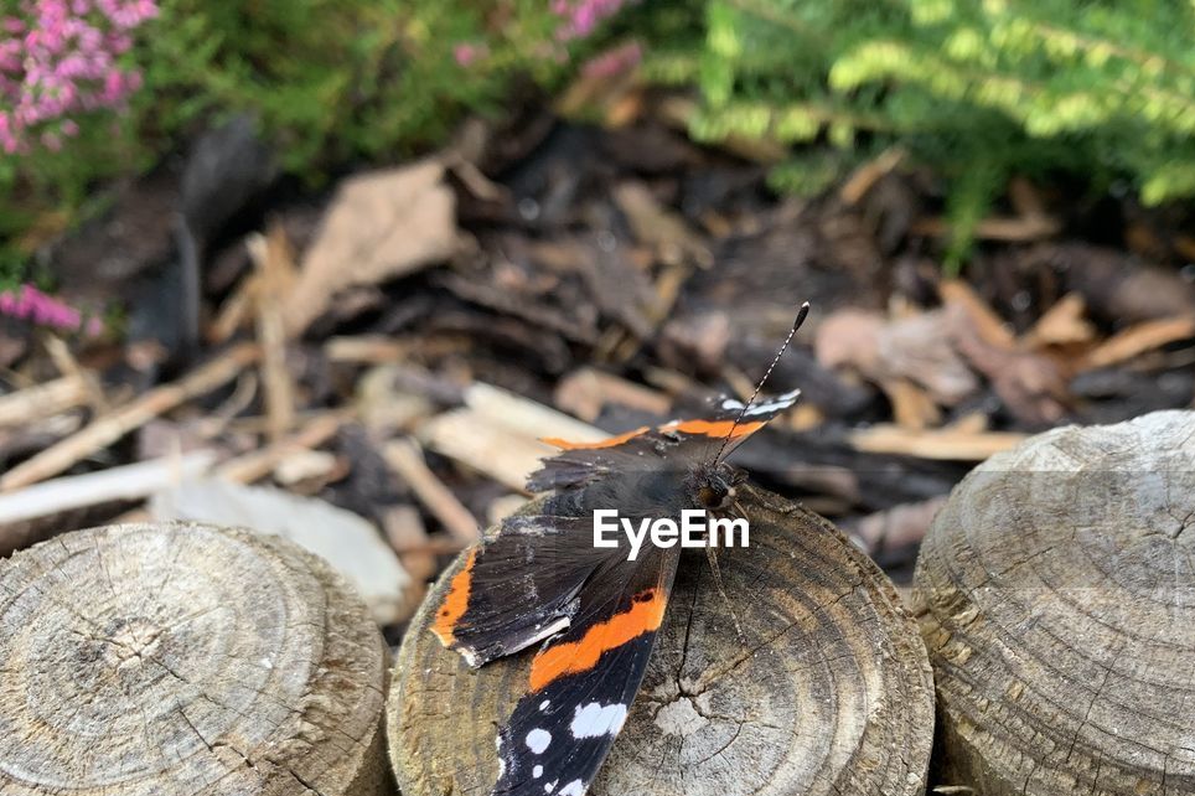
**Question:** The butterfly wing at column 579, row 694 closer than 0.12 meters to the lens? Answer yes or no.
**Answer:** No

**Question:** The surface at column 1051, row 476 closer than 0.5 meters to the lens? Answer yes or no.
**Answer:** Yes

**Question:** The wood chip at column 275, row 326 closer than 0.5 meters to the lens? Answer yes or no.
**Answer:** Yes

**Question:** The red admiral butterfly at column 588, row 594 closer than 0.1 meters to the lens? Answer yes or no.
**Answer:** No

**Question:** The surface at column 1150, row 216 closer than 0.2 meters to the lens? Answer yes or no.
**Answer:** No

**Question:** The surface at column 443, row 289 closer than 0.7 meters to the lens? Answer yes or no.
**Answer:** Yes

